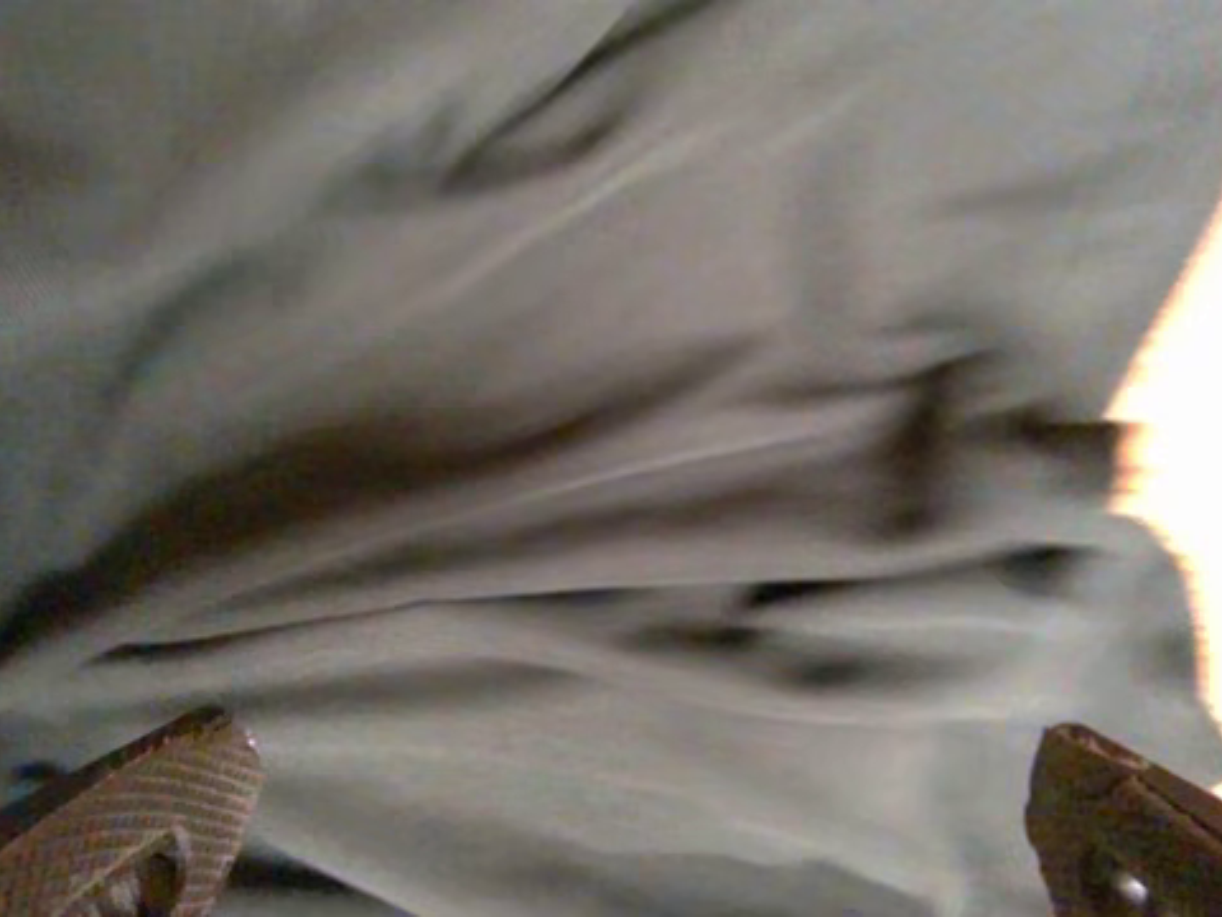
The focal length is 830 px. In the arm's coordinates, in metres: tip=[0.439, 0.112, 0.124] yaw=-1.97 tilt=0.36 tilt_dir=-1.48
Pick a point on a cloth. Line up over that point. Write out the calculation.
Cloth: pixel (477, 368)
Where the gripper would land: (482, 456)
Gap right in the image ≈ -0.001 m
Gap up in the image ≈ 0.022 m
Image right, in the arm's axes = (cos(yaw), sin(yaw)) = (cos(-1.97), sin(-1.97)) = (-0.389, -0.921)
Image up, in the arm's axes = (-sin(yaw), cos(yaw)) = (0.921, -0.389)
Move = gap right × image right + gap up × image up = -0.001 × (-0.389, -0.921) + 0.022 × (0.921, -0.389) = (0.021, -0.008) m
Target = tip + move = (0.439, 0.112) + (0.021, -0.008) = (0.460, 0.104) m
Length of the move = √(0.021² + (-0.008)²) = 0.022 m
Lined up before the move (within 0.02 m)? 0.022 ≥ 0.02, so no
